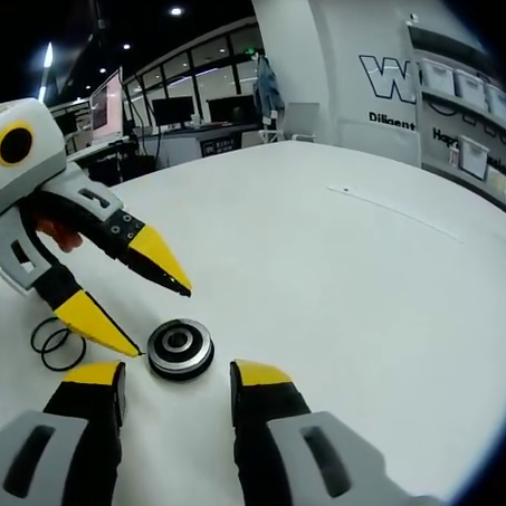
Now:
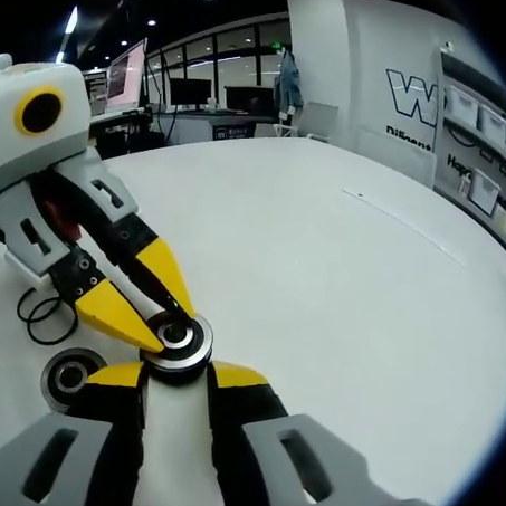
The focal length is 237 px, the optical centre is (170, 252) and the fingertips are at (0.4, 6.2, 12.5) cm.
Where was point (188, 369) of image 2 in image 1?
[190, 369]
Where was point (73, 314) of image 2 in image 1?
[80, 339]
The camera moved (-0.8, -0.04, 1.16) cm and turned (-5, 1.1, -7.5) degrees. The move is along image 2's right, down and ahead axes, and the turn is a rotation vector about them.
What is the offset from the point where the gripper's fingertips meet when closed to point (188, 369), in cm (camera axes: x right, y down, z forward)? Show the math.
Match in image 1: (190, 369)
Lens distortion: too large to triangulate
Depth by eye ~ 11.1 cm
Right of the camera ~ 0.9 cm
Down from the camera ~ 6.0 cm
From the fingertips = (right, down, depth) - fingertips = (0.9, 6.0, 11.1) - (0.4, 6.2, 12.5) = (0.5, -0.2, -1.4) cm
Is that point where the fingertips would close? yes
